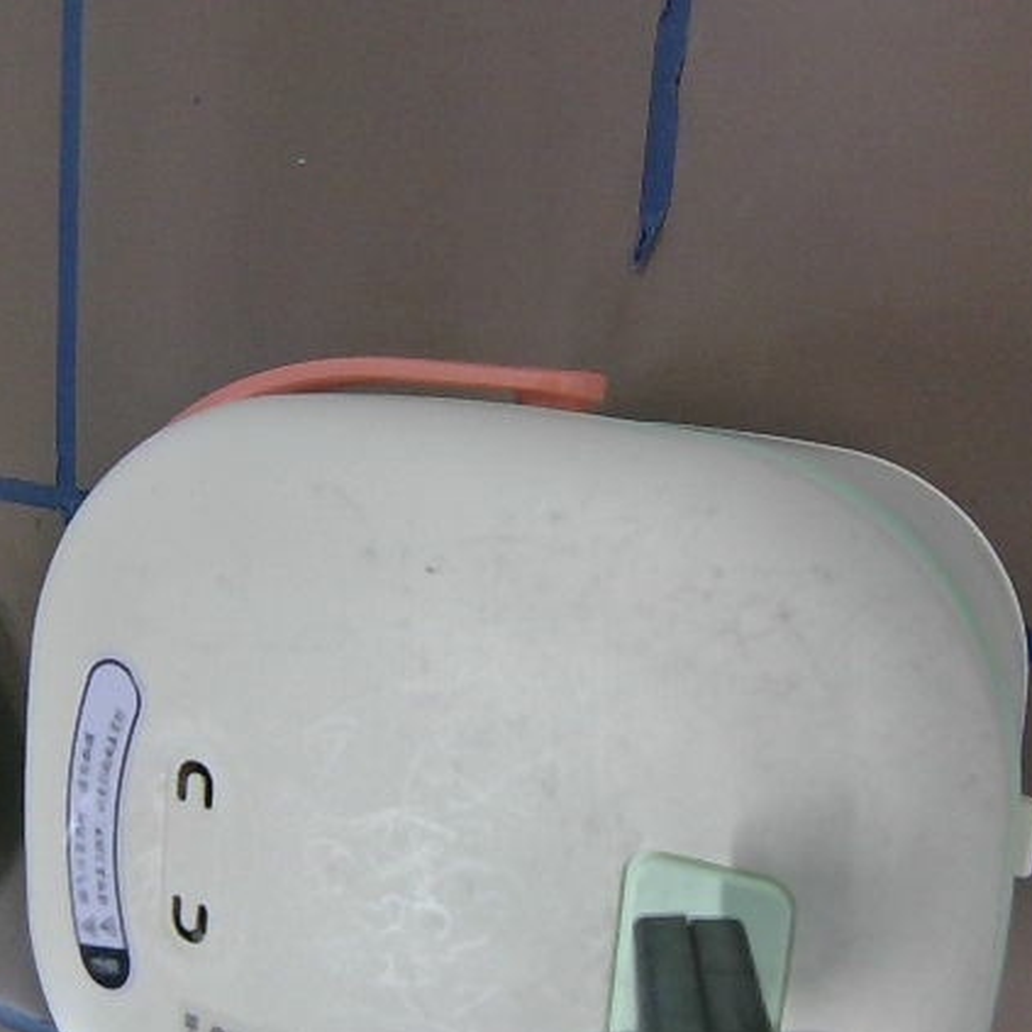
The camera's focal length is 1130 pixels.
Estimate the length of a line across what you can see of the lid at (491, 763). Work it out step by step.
Actual size ≈ 18.3 cm
Edges: (24, 797), (1022, 726)
Size in pixels = √((1022 - 24)² + (797 - 726)²) = 1001 px
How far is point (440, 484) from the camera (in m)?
0.18
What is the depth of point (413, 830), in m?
0.18
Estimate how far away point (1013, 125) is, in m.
0.31
